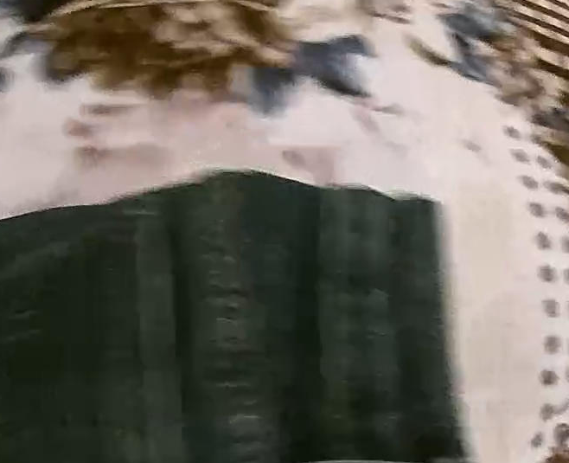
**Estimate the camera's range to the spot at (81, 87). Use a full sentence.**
Looking through the camera, the spot at (81, 87) is about 30.2 centimetres away.

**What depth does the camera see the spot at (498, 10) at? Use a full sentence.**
Looking through the camera, the spot at (498, 10) is about 43.0 centimetres away.

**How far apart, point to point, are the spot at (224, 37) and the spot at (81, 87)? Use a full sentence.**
The distance separating the spot at (224, 37) and the spot at (81, 87) is roughly 9.6 centimetres.

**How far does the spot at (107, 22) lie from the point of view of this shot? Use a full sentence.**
The distance from the camera to the spot at (107, 22) is 32.8 centimetres.

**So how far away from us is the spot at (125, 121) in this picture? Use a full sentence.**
The camera is separated from the spot at (125, 121) by 29.7 centimetres.

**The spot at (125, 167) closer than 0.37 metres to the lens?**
yep

